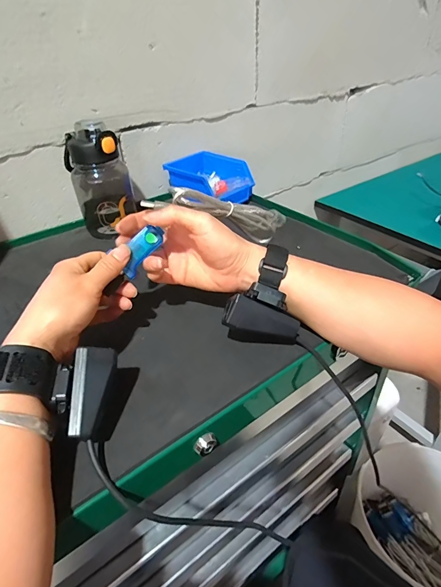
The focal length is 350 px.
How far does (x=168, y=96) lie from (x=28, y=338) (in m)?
0.544

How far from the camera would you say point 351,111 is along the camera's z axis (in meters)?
1.190

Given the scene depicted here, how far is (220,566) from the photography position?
0.527m

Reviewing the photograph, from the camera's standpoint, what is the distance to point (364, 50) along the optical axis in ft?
3.335

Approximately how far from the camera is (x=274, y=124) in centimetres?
81.2

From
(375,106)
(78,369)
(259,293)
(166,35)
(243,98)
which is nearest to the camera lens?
(78,369)

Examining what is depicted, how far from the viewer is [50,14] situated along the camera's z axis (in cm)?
48.7

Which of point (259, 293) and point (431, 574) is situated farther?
point (431, 574)

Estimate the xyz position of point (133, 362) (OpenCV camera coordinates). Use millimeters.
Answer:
(-88, 71, 356)

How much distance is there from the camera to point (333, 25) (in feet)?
3.226

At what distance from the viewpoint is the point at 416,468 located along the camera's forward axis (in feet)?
2.902

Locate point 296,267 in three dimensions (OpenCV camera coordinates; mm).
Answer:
(76, -26, 348)

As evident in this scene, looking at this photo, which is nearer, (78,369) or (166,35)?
(78,369)

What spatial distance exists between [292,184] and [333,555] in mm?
798

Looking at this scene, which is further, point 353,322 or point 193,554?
point 193,554

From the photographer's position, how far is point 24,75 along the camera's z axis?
50.2cm

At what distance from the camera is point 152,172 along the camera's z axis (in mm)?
675

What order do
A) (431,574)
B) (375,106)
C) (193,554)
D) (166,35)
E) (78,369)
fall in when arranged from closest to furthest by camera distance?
(78,369), (193,554), (166,35), (431,574), (375,106)

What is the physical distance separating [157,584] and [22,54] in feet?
2.380

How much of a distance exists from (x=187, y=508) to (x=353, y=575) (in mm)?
318

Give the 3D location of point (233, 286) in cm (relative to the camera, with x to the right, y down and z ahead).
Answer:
(1.4, -0.8, 36.4)

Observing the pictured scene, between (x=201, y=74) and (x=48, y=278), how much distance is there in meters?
0.542

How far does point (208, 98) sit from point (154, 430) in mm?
630
